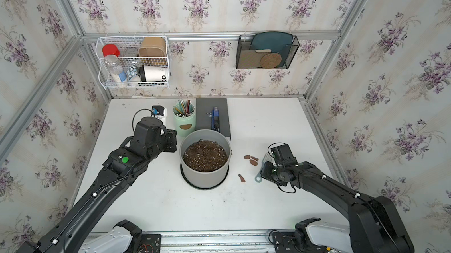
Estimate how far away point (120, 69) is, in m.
0.933
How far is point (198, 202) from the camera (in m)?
0.854
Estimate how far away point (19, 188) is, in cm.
66.0
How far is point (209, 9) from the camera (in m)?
0.905
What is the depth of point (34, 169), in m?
0.725
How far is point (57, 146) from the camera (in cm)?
82.7
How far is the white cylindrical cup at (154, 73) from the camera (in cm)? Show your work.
Endpoints: (138, 73), (169, 73)
True span ≈ 13.7 cm
Span in the image = 169 − 138 = 31 px
Focal length ≈ 210 px
Distance = focal length × true span / span in the image = 210 × 13.7 / 31 = 92.8 cm
